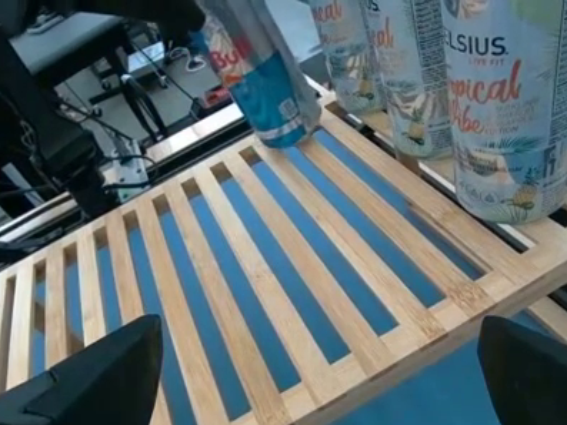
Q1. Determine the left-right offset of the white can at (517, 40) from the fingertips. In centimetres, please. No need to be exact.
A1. right by 8

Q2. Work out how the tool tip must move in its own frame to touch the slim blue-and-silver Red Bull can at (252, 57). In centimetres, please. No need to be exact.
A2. left by 3; up by 7; forward by 23

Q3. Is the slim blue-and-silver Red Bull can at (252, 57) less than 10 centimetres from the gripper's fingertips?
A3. Nope.

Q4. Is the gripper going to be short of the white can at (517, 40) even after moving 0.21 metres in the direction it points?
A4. Nope.

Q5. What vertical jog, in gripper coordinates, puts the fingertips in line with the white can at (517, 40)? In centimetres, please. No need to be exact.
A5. up by 7

